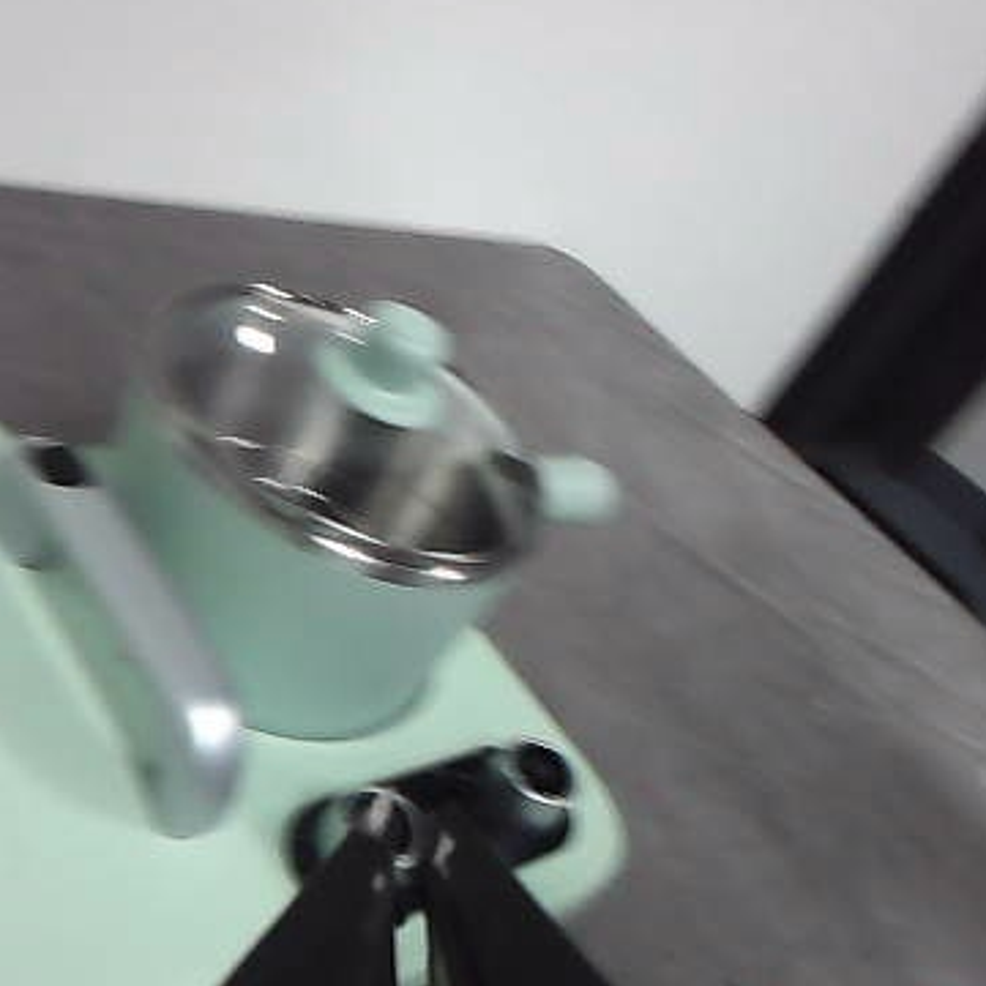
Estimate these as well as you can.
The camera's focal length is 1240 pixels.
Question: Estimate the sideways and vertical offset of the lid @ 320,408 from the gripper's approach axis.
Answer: left by 3.5 cm / down by 3.9 cm

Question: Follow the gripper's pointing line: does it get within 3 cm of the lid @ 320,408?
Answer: no

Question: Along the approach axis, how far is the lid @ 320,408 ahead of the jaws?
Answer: 34.2 cm

